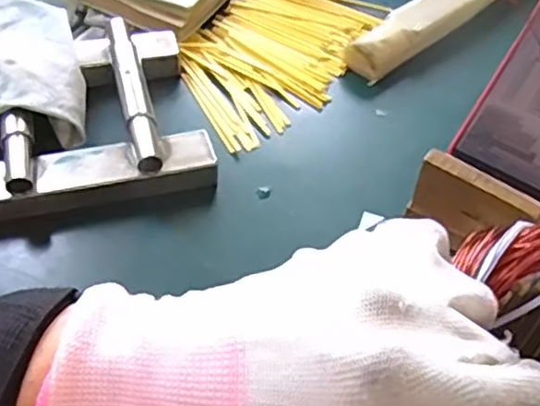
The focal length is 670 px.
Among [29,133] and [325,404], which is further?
[29,133]

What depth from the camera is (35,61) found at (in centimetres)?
51.0

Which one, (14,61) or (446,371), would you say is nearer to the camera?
(446,371)

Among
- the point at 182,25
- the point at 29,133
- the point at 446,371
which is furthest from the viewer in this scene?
the point at 182,25

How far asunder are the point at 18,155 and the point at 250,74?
0.224 m

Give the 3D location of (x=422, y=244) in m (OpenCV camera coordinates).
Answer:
(0.049, 0.013, 0.223)

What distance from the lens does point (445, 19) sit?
0.628m

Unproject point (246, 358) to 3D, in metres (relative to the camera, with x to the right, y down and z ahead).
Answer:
(-0.007, 0.044, 0.192)

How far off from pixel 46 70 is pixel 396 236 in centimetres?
37.1

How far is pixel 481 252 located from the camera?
10.53 inches

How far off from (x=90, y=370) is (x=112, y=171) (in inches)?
11.71

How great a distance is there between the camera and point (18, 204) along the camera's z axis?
45.9 centimetres

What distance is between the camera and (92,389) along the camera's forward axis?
0.649 feet

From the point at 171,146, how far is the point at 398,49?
9.39 inches

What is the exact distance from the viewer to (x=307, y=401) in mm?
182

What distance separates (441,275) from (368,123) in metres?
0.372

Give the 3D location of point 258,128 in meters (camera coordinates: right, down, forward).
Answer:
(-0.010, -0.062, 0.552)

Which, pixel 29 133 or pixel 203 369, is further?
pixel 29 133

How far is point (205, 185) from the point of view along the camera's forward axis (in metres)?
0.501

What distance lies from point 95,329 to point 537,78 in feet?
1.320

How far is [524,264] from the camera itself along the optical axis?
0.875 feet

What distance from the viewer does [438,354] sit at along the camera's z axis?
0.599 ft

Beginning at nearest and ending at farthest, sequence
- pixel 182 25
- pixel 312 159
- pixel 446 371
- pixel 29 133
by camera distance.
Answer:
pixel 446 371 → pixel 29 133 → pixel 312 159 → pixel 182 25
